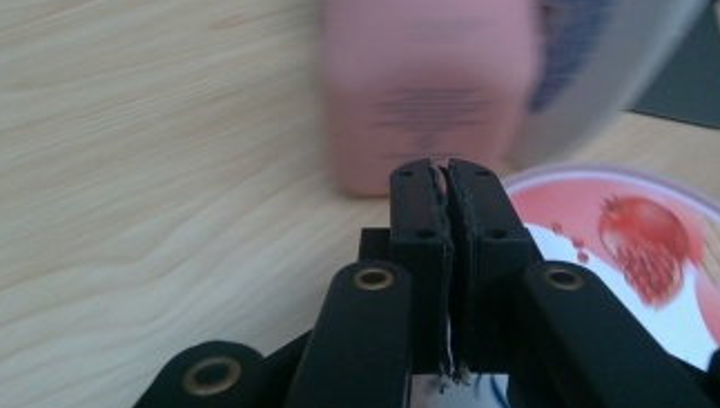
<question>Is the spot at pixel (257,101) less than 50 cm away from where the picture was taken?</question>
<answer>yes</answer>
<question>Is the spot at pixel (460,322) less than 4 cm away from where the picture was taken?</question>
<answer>no</answer>
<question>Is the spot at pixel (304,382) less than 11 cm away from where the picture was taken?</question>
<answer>yes</answer>
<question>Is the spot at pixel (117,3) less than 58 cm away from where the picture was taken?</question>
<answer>yes</answer>
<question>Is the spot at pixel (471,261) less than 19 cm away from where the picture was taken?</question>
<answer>yes</answer>
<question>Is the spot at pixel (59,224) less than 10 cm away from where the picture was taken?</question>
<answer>no</answer>
